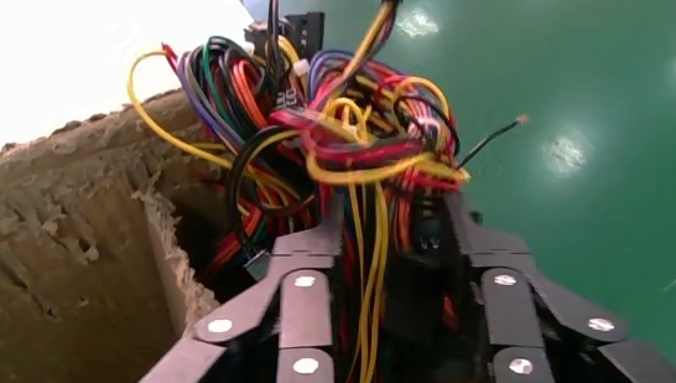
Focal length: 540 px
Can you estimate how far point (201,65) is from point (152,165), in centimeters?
It comes to 6.0 centimeters.

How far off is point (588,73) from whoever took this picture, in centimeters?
164.6 centimeters, roughly.

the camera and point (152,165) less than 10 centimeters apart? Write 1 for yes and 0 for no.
0

